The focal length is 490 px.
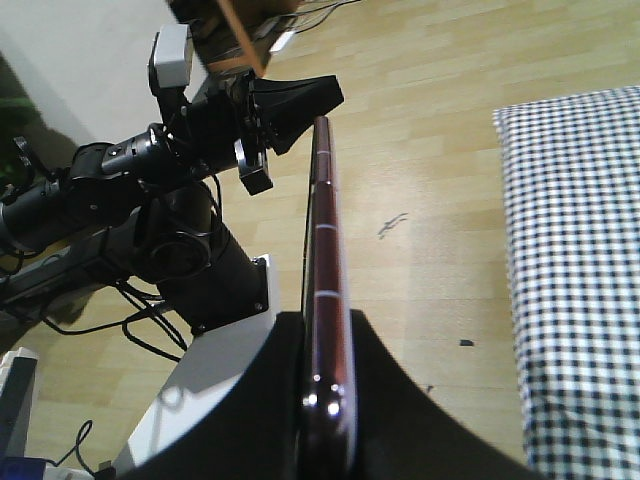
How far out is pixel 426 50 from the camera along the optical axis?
94.16 inches

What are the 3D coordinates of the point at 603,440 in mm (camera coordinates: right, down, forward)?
(333, 256, 597)

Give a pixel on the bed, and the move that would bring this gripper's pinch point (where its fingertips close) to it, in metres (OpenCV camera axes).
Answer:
(580,281), offset (0.383, 0.053, 0.626)

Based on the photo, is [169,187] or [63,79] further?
[63,79]

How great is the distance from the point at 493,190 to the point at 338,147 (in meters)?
0.687

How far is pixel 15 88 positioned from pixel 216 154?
6.035ft

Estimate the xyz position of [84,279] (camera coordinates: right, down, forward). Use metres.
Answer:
(-0.237, 0.054, 0.496)

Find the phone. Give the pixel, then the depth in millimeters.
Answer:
(322, 200), 145 millimeters

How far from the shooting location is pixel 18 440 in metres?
0.486

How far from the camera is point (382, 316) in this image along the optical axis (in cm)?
144.0

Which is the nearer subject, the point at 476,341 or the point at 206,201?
the point at 206,201

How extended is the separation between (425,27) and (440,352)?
72.75 inches

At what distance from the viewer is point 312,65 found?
2.640 metres

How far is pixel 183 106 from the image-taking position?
39.9 centimetres

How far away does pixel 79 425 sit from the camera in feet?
4.916

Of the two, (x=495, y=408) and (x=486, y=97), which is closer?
(x=495, y=408)

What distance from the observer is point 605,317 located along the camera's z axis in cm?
69.6

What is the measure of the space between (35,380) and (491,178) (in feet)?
4.817

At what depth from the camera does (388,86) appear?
2.272 meters
